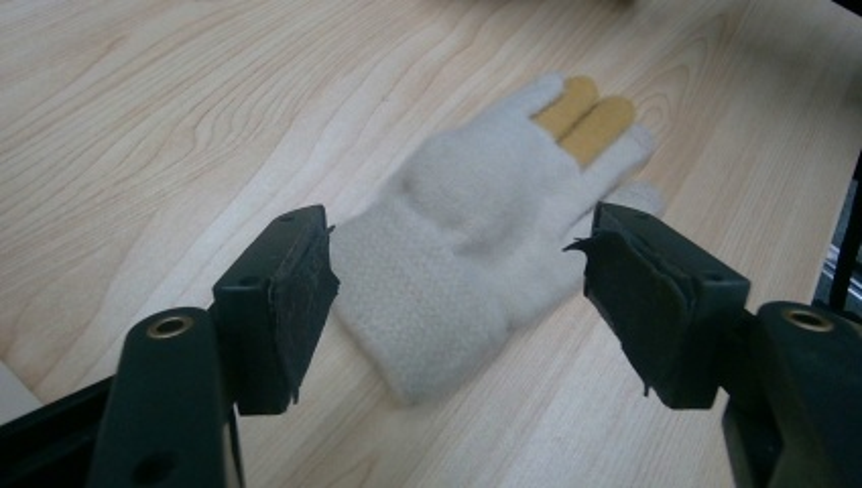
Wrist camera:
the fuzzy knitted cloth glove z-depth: 17.8cm
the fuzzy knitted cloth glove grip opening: 9.1cm
